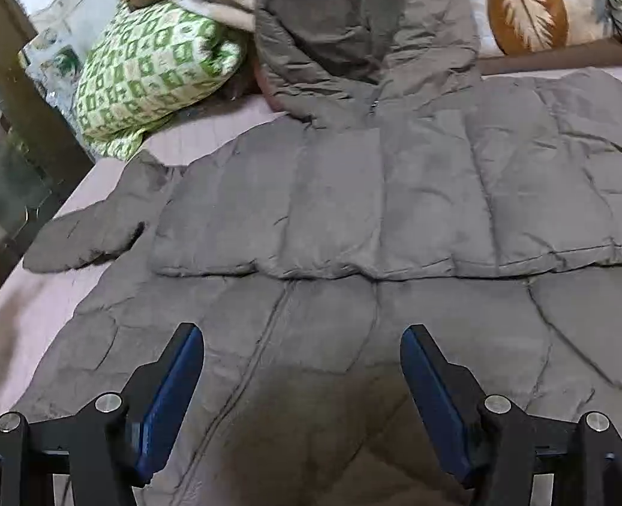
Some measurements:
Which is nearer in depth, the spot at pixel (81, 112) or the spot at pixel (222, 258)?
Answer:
spot at pixel (222, 258)
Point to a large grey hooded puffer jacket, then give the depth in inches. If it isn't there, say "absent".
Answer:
(397, 239), 8.8 inches
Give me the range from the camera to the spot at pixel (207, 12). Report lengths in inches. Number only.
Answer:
18.6
